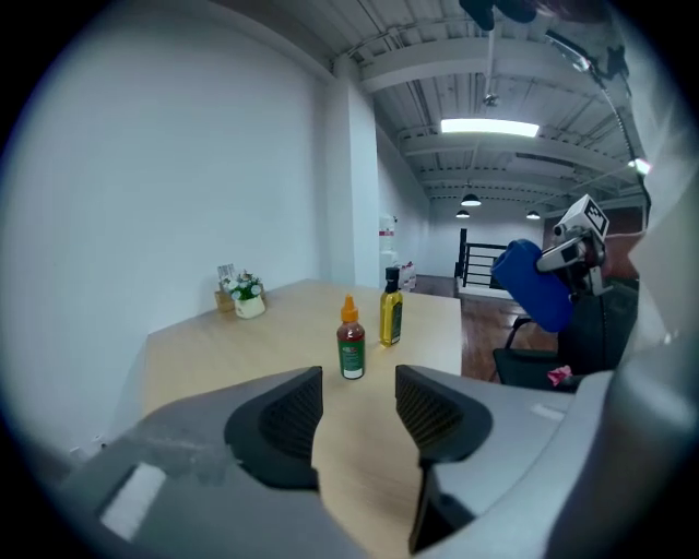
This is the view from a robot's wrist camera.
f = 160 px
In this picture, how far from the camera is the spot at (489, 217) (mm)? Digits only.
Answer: 3726
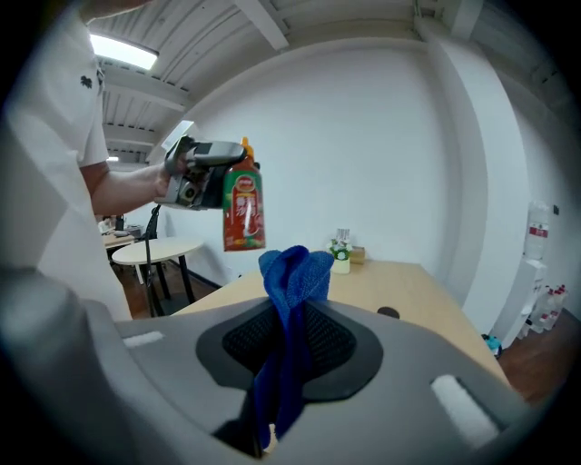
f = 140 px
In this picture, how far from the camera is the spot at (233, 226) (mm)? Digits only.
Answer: 152
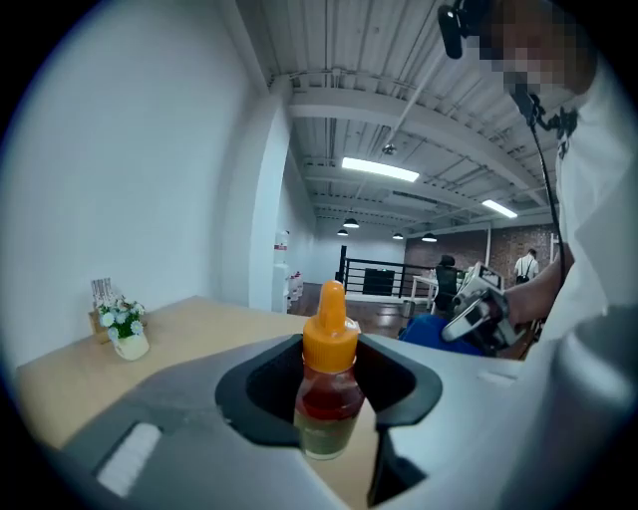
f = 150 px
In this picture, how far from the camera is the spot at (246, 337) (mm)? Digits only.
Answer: 502
